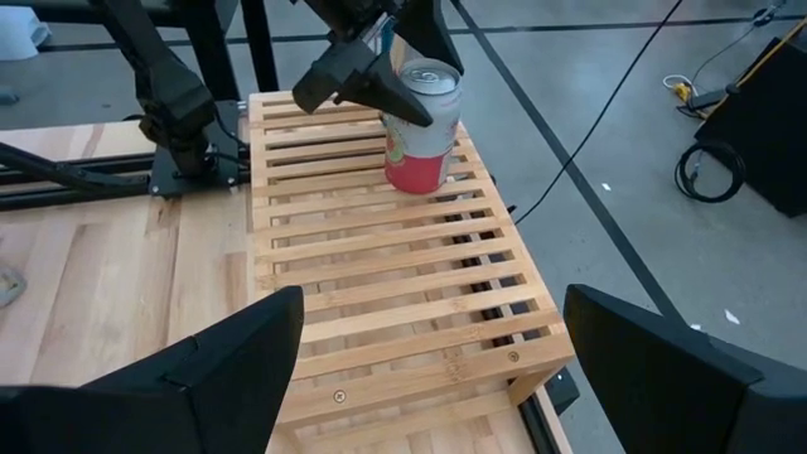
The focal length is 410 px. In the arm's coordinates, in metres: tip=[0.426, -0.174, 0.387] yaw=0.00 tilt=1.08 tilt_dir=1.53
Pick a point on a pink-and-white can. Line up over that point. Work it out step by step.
Pink-and-white can: pixel (424, 150)
Spot straight below the gripper: below the picture
Error right in the picture: about 0.023 m
Error up in the picture: about 0.245 m
Picture right, in the arm's axes = (cos(yaw), sin(yaw)) = (cos(0.00), sin(0.00)) = (1.000, 0.000)
Picture up, in the arm's axes = (-sin(yaw), cos(yaw)) = (0.000, 1.000)
Move = error right * picture right + error up * picture up = 0.023 * (1.000, 0.000) + 0.245 * (0.000, 1.000) = (0.023, 0.245) m
Goal = tip + move = (0.426, -0.174) + (0.023, 0.245) = (0.449, 0.071) m
Length of the move = sqrt(0.023^2 + 0.245^2) = 0.246 m
Already lined up (within 0.02 m)? 0.246 >= 0.02, so no
